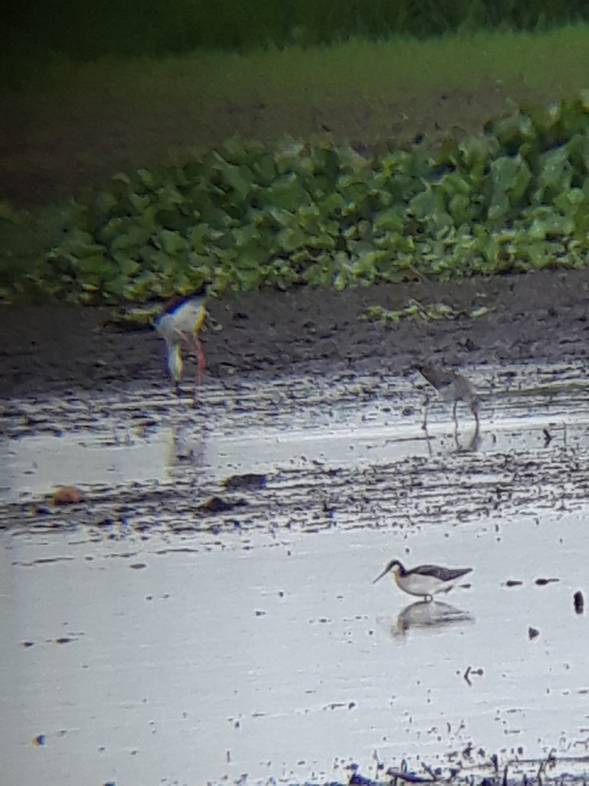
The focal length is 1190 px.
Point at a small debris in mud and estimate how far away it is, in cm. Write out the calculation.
Position in the image: (220, 504)
Endpoints: (197, 507), (247, 503)
Size in pixels = sqrt((247 - 197)^2 + (507 - 503)^2) = 50 px
Real size ≈ 14.4 cm
Depth = focal length * real size / size in pixels = 1190 * 14.4 / 50 = 342.7 cm
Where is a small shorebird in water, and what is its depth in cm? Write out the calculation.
Position in the image: (184, 333)
Endpoints: (179, 393), (186, 298)
Size in pixels = sqrt((186 - 179)^2 + (393 - 298)^2) = 95 px
Real size ≈ 27.5 cm
Depth = focal length * real size / size in pixels = 1190 * 27.5 / 95 = 344.5 cm
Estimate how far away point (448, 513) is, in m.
3.55
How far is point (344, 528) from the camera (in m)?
3.54
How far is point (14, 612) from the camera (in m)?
3.46
